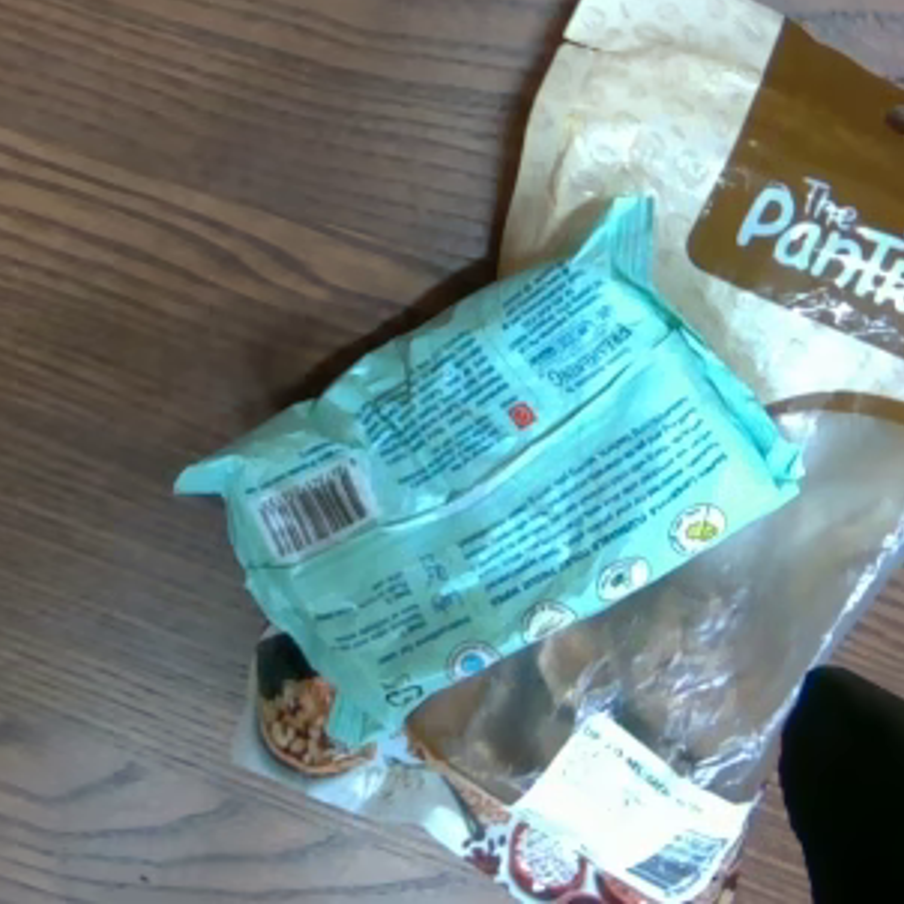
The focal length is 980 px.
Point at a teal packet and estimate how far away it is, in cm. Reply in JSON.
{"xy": [534, 453], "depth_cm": 21.5}
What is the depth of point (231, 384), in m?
0.264
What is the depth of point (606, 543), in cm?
20.9
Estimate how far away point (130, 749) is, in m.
0.283
